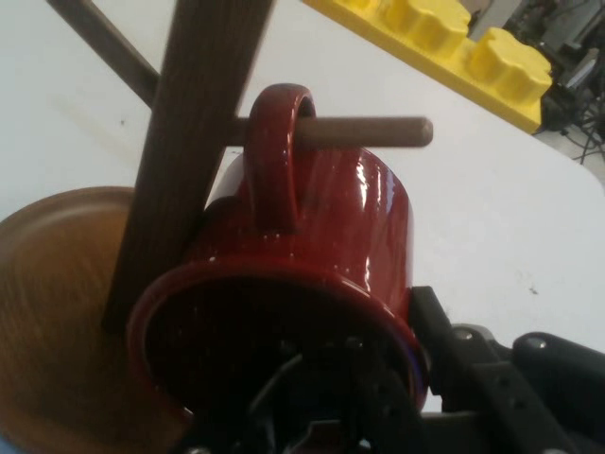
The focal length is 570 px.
<question>Is the spot at (492, 243) or is the spot at (349, 261) the farther one from the camera? Format: JSON</question>
<answer>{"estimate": "spot at (492, 243)"}</answer>
<question>Give me the depth of the spot at (242, 409). Measure in mm. Roughly is fine. Format: JSON</question>
<answer>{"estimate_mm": 117}</answer>
<question>What's the distance to the handle @ (275, 156) from the camera position? Measure in mm. Roughly is fine. Format: JSON</question>
<answer>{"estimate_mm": 136}</answer>
